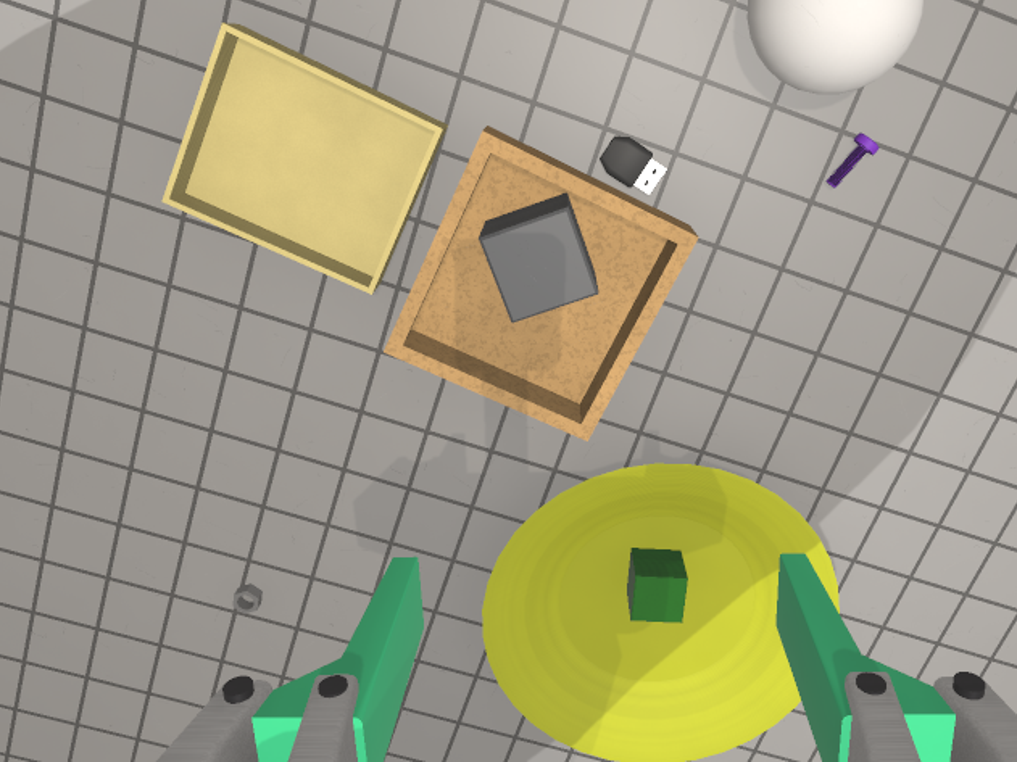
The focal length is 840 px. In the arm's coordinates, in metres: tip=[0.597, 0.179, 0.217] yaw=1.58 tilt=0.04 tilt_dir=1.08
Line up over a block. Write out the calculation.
Block: at (539, 258)
Going straight down, the gripper lands at: (574, 285)
Error right in the picture ≈ -0.015 m
Error up in the picture ≈ 0.023 m
Picture right, in the arm's axes = (cos(yaw), sin(yaw)) = (cos(1.58), sin(1.58)) = (-0.009, 1.000)
Picture up, in the arm's axes = (-sin(yaw), cos(yaw)) = (-1.000, -0.009)
Move = error right · picture right + error up · picture up = -0.015 · (-0.009, 1.000) + 0.023 · (-1.000, -0.009) = (-0.023, -0.015) m
Target = tip + move = (0.597, 0.179) + (-0.023, -0.015) = (0.574, 0.164) m
Distance to move = √((-0.023)² + (-0.015)²) = 0.027 m
Already lined up (within 0.02 m)? 0.027 ≥ 0.02, so no
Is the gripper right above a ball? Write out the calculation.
Ball: at (835, 4)
Going straight down, the gripper lands at: (574, 285)
Error right in the picture ≈ 0.096 m
Error up in the picture ≈ 0.119 m
Picture right, in the arm's axes = (cos(yaw), sin(yaw)) = (cos(1.58), sin(1.58)) = (-0.009, 1.000)
Picture up, in the arm's axes = (-sin(yaw), cos(yaw)) = (-1.000, -0.009)
Move = error right · picture right + error up · picture up = 0.096 · (-0.009, 1.000) + 0.119 · (-1.000, -0.009) = (-0.120, 0.095) m
Target = tip + move = (0.597, 0.179) + (-0.120, 0.095) = (0.477, 0.274) m
Distance to move = √((-0.120)² + 0.095²) = 0.153 m
Lined up (within 0.02 m)? 0.153 ≥ 0.02, so no
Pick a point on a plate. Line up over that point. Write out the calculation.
Plate: at (648, 669)
Going straight down, the gripper lands at: (574, 285)
Error right in the picture ≈ 0.037 m
Error up in the picture ≈ -0.222 m
Picture right, in the arm's axes = (cos(yaw), sin(yaw)) = (cos(1.58), sin(1.58)) = (-0.009, 1.000)
Picture up, in the arm's axes = (-sin(yaw), cos(yaw)) = (-1.000, -0.009)
Move = error right · picture right + error up · picture up = 0.037 · (-0.009, 1.000) + (-0.222) · (-1.000, -0.009) = (0.222, 0.039) m
Target = tip + move = (0.597, 0.179) + (0.222, 0.039) = (0.819, 0.218) m
Distance to move = √(0.222² + 0.039²) = 0.225 m
Already lined up (within 0.02 m)? 0.225 ≥ 0.02, so no
